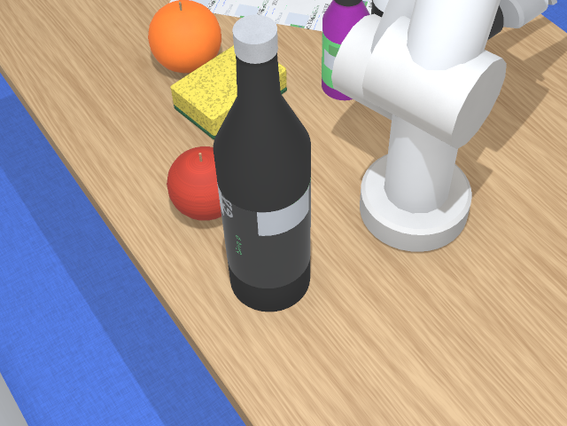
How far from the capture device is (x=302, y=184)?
2.179ft

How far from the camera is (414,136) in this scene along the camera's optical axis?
2.389 ft

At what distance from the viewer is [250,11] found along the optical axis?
1045mm

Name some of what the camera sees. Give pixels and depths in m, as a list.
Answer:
- bottle [264, 177]: 0.636 m

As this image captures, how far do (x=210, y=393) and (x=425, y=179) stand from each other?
785mm

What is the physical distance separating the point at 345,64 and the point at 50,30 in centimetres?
42.5

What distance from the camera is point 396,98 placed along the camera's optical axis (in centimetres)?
69.7

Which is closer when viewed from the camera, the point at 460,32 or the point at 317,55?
the point at 460,32

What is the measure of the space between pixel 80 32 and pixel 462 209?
51.6 centimetres

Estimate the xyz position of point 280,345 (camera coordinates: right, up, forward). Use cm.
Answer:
(-0.3, -11.9, 76.4)

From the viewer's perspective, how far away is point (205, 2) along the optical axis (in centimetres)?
105.8

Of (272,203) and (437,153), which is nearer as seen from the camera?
(272,203)

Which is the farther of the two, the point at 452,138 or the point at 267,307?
the point at 267,307

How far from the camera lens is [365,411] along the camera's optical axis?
72.4cm

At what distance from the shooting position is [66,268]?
1.59 m

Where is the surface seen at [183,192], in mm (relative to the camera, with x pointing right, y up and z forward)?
(-94, 20, 806)

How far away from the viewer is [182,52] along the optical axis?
0.93 metres

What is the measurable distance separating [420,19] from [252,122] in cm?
16.0
